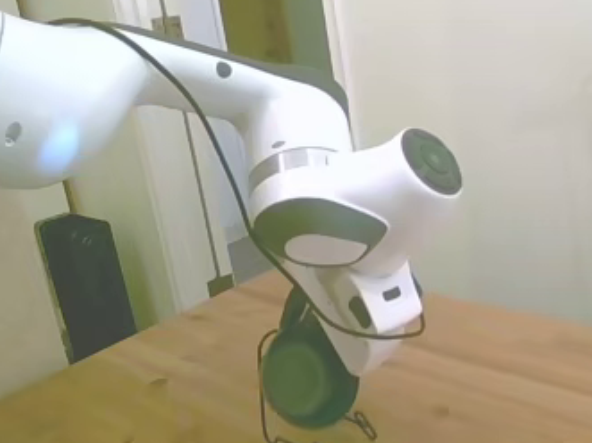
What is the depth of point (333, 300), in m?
0.725
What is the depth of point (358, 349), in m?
0.708
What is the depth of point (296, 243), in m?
0.574
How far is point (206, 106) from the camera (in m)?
0.598
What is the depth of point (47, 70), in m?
0.427
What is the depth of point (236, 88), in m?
0.593
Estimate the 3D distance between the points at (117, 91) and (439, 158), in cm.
26.4
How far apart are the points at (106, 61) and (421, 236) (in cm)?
29.3
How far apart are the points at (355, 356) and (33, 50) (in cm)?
42.5
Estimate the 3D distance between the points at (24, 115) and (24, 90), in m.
0.015
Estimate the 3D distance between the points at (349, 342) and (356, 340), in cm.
1.2
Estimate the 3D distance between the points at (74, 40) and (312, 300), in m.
0.382
